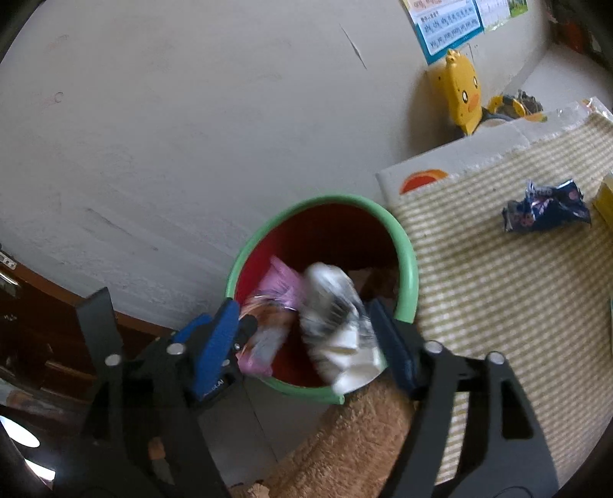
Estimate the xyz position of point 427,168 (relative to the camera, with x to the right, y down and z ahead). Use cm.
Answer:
(15.5, -9.1, 26.0)

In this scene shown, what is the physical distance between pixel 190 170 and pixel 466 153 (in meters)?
0.446

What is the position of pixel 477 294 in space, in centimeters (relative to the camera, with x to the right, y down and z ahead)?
(16.1, 5.1, 17.3)

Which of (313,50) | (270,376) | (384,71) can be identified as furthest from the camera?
(384,71)

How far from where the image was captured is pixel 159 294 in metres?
0.530

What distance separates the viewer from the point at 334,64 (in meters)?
0.361

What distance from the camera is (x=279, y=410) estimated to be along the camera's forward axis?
0.567 metres

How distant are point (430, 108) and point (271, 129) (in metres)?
0.455

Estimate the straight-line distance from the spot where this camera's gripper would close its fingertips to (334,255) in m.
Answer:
0.265

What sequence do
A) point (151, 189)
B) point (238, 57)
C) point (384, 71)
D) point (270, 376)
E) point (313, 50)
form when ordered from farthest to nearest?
point (384, 71) → point (151, 189) → point (313, 50) → point (238, 57) → point (270, 376)

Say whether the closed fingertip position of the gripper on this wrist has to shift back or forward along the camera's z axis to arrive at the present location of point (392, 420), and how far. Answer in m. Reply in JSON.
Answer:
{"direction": "forward", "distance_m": 0.028}

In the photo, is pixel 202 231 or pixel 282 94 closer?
pixel 282 94

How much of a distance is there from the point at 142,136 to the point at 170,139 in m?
0.054

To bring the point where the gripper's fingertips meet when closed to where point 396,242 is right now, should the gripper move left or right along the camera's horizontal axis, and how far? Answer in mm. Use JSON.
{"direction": "right", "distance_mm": 83}

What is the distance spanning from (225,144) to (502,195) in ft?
1.417

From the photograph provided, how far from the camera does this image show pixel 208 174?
16.13 inches

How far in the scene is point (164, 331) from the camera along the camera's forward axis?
0.500 metres

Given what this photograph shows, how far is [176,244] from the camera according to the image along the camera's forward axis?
46.9 cm

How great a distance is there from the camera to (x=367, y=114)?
18.33 inches

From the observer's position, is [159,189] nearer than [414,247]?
No

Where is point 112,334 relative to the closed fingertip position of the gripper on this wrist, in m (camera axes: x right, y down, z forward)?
(-0.122, 0.023, -0.027)

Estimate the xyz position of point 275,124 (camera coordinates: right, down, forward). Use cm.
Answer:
(-5.6, -21.8, 40.4)

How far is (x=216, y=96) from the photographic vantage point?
32.3 centimetres

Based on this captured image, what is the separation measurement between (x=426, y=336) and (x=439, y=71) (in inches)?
25.96

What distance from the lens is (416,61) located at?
0.405 metres

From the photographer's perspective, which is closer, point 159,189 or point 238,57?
point 238,57

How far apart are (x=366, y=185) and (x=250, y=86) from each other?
388 mm
